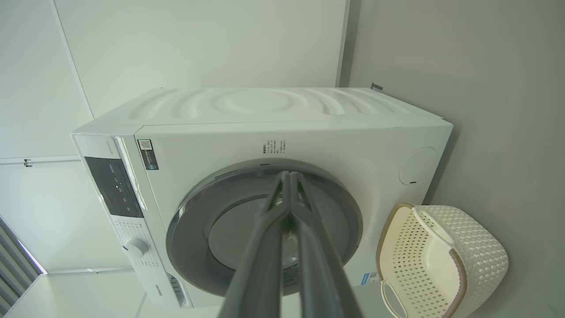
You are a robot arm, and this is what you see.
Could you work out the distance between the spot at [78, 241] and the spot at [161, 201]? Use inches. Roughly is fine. 43 inches.
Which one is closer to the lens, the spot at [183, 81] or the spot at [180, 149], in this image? The spot at [180, 149].
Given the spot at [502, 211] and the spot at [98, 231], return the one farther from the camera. The spot at [98, 231].
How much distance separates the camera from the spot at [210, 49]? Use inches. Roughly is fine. 32 inches.
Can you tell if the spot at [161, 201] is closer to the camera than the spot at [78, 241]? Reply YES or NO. YES.
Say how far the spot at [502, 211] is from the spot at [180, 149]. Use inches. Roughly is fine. 22 inches.
